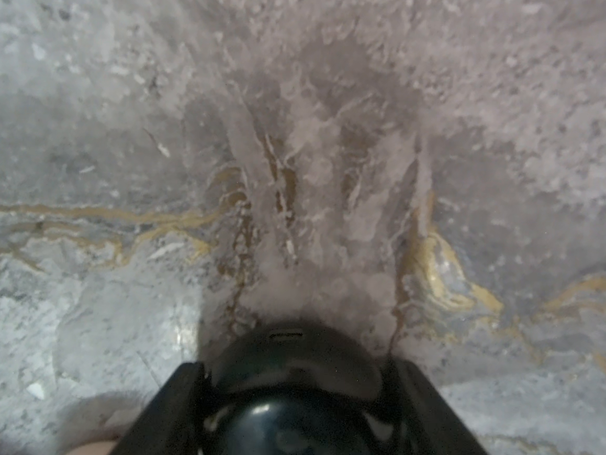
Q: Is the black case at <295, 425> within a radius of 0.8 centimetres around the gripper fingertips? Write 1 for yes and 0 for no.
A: 0
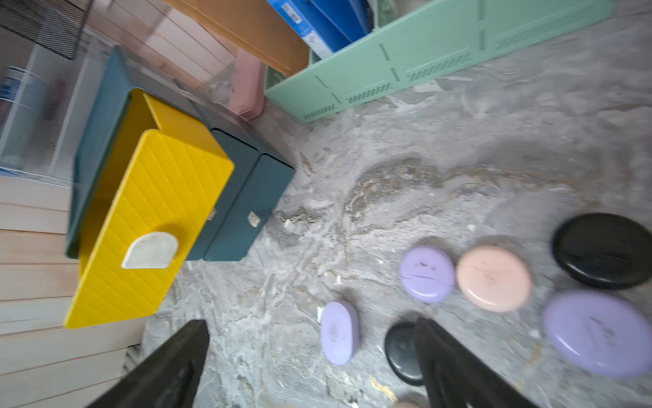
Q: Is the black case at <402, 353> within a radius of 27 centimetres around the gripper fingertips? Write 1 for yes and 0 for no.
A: 1
